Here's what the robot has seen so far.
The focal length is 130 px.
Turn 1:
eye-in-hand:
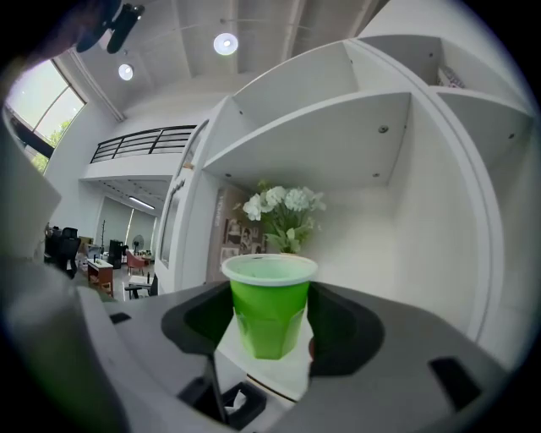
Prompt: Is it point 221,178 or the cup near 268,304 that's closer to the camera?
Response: The cup near 268,304

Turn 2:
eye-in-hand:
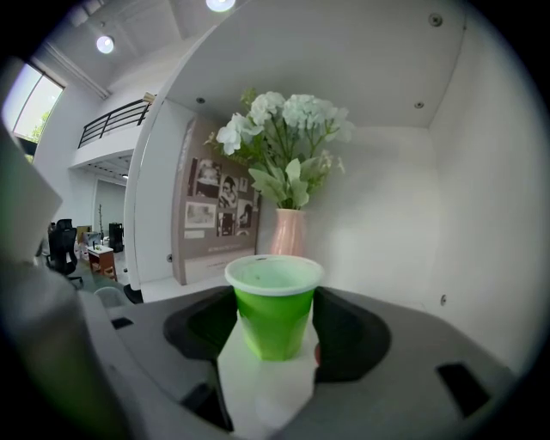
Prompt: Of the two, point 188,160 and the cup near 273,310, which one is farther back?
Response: Point 188,160

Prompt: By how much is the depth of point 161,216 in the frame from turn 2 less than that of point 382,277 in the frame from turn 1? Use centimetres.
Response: 5 centimeters

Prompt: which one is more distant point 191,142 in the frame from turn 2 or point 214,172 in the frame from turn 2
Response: Point 214,172 in the frame from turn 2

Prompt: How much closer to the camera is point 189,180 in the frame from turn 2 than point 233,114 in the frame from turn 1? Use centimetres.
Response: 19 centimeters

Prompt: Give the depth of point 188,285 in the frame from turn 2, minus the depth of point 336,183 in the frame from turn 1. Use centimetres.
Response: -12 centimeters

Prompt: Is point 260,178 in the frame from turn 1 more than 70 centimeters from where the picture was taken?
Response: No

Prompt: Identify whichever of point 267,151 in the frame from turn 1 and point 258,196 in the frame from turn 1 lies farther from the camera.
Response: Point 258,196 in the frame from turn 1

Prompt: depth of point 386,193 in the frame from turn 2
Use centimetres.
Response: 17 centimeters

